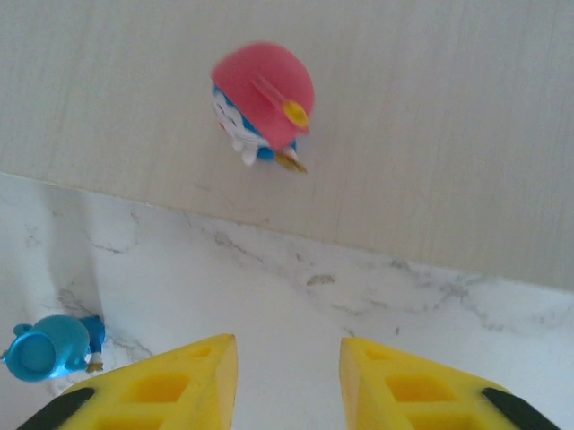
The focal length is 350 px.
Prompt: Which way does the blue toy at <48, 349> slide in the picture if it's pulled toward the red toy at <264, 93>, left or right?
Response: right

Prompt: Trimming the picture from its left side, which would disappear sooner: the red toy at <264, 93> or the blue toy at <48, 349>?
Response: the blue toy

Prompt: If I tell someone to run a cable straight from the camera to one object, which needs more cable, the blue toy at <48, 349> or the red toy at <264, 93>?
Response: the blue toy

